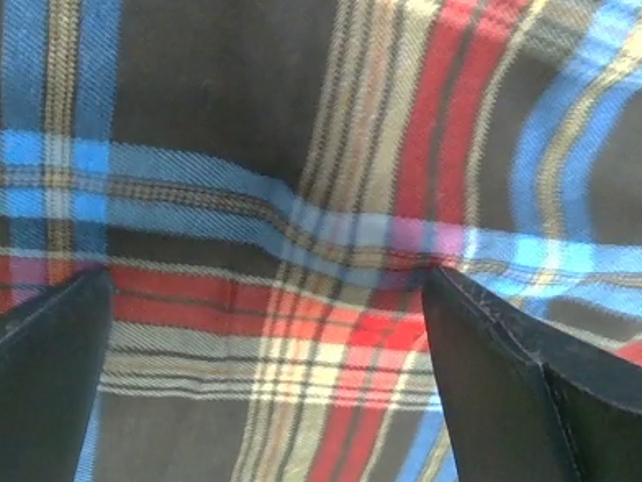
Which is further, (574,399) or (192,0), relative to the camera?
(192,0)

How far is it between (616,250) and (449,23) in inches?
3.04

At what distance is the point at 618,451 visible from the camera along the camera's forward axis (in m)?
0.064

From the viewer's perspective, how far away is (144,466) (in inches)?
7.02

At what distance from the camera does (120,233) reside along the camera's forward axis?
138mm

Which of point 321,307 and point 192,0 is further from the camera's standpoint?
point 321,307

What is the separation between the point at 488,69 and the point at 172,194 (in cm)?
7.2

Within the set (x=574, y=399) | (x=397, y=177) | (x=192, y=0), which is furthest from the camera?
(x=397, y=177)

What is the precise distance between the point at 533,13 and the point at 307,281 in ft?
0.254

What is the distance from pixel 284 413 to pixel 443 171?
8.1 centimetres

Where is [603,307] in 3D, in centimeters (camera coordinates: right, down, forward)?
(7.6, 1.8, 17.6)

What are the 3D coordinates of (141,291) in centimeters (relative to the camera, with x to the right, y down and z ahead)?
(-4.2, 1.2, 14.8)

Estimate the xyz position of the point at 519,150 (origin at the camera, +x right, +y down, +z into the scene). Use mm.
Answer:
(45, -21, 148)

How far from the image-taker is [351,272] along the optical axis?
0.157 meters

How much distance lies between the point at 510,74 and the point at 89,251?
0.099 m

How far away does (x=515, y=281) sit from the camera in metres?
0.166

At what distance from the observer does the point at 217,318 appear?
15.7cm

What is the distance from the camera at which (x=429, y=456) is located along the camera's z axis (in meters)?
0.201

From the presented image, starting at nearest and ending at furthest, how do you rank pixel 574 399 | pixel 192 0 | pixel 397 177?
pixel 574 399 < pixel 192 0 < pixel 397 177

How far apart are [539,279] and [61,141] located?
0.392 feet

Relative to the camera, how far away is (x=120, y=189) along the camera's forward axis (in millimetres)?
133

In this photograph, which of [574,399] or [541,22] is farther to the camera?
[541,22]

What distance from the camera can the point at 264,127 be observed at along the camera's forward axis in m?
0.132
